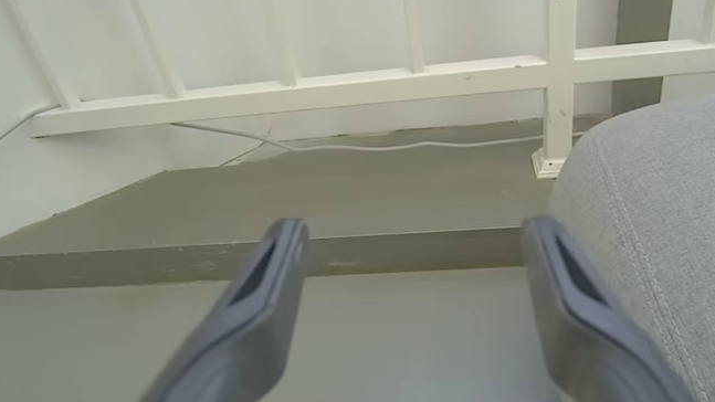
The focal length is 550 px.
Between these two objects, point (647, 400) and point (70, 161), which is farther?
point (70, 161)

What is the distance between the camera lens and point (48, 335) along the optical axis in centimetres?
87.2

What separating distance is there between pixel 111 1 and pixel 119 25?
4.3cm

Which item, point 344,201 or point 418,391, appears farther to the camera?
point 344,201

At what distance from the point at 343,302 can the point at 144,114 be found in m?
0.45

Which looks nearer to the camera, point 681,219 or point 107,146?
point 681,219

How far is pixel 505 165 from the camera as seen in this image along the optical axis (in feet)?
2.96

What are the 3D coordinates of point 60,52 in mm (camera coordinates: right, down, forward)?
(-491, -247, 916)

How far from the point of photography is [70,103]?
932 mm

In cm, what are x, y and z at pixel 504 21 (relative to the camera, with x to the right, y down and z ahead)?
(24.9, -30.2, 88.6)

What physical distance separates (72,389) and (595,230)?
2.366ft

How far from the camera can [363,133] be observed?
1081 mm

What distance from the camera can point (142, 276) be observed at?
92.4 centimetres

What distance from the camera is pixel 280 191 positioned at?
0.96 metres

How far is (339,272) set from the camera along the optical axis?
0.85 meters

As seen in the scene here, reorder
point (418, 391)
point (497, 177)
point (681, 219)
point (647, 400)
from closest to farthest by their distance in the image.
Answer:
1. point (647, 400)
2. point (681, 219)
3. point (418, 391)
4. point (497, 177)

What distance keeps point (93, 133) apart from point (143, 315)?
36.9 centimetres

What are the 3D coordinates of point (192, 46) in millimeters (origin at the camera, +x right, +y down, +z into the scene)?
(-295, -278, 988)

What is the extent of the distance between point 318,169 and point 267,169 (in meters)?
0.11

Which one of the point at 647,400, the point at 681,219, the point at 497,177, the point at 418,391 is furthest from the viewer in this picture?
the point at 497,177

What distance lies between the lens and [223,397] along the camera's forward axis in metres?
0.07

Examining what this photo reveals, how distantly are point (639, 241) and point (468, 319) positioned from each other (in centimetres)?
40.7

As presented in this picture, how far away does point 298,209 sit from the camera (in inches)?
35.29
